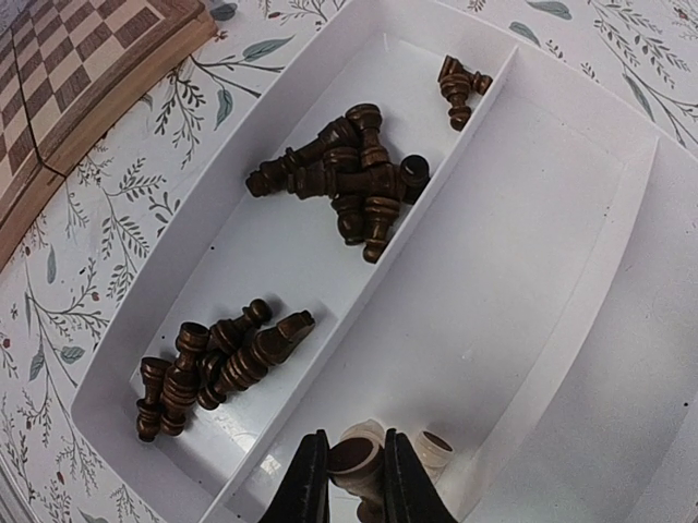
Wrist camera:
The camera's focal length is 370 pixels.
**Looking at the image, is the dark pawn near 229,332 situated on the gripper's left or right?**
left

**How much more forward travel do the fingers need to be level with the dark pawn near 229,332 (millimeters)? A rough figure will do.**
60

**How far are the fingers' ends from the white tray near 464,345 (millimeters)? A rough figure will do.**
75

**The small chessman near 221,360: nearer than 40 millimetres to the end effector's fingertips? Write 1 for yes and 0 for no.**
0

